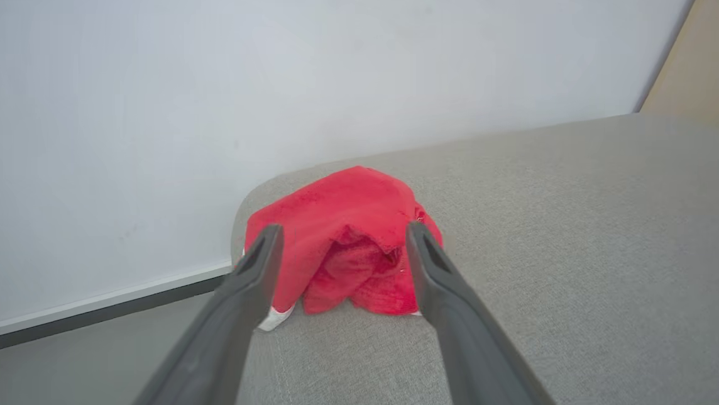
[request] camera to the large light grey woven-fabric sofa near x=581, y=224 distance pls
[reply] The camera is 14.6 in from the large light grey woven-fabric sofa near x=581, y=224.
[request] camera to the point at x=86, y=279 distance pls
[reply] The camera is 23.2 in from the point at x=86, y=279.
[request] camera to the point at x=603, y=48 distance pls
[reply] The camera is 27.7 in from the point at x=603, y=48.
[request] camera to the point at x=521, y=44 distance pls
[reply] The camera is 25.1 in from the point at x=521, y=44.
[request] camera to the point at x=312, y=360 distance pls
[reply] The camera is 10.1 in from the point at x=312, y=360.
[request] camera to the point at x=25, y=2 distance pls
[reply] The camera is 14.7 in from the point at x=25, y=2.
